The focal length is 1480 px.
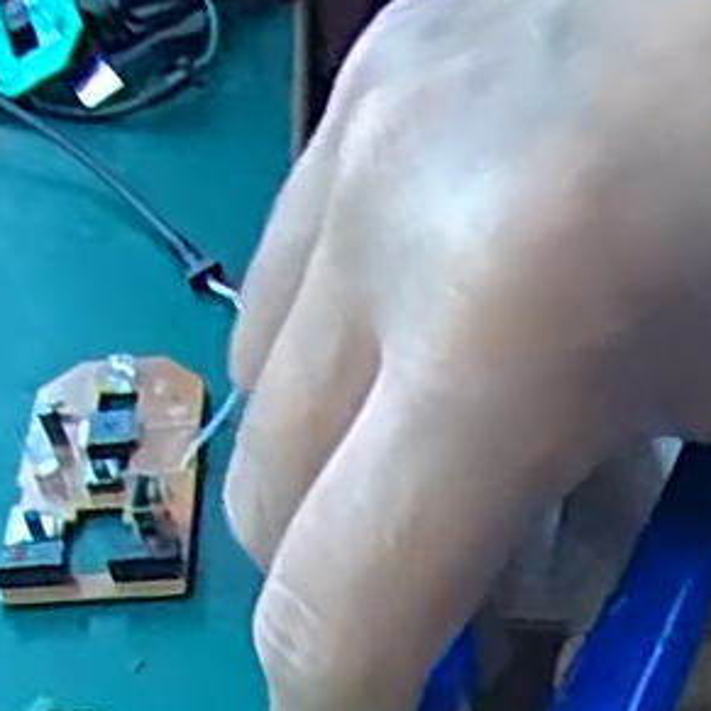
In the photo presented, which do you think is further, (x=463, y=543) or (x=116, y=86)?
(x=116, y=86)

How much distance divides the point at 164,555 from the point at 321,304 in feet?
0.410

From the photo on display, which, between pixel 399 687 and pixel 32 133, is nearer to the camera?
pixel 399 687

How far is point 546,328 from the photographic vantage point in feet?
0.458

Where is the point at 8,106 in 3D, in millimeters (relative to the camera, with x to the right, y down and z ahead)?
(-97, -69, 420)

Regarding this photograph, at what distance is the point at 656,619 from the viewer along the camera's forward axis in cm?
17.4

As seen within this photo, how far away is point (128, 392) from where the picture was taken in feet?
1.063

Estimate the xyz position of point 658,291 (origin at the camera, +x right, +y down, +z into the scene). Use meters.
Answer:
(0.029, -0.006, 0.140)

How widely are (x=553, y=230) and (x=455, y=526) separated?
0.031 metres

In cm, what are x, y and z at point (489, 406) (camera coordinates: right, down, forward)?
(1.3, 0.5, 14.2)

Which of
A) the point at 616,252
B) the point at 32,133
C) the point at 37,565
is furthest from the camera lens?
the point at 32,133

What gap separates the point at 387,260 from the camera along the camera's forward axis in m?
0.150

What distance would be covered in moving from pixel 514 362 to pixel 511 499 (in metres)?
0.015

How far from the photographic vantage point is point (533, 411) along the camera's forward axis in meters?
0.143

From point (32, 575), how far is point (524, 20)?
162 millimetres

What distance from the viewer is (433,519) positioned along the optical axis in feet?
0.479

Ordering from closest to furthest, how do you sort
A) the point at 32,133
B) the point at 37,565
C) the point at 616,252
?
the point at 616,252 → the point at 37,565 → the point at 32,133

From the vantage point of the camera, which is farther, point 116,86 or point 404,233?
point 116,86

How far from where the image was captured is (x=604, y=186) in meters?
0.141

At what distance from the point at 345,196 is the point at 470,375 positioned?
0.088 ft

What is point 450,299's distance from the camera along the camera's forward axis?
0.142 m

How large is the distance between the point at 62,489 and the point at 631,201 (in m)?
0.187

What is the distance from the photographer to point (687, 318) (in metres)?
0.143
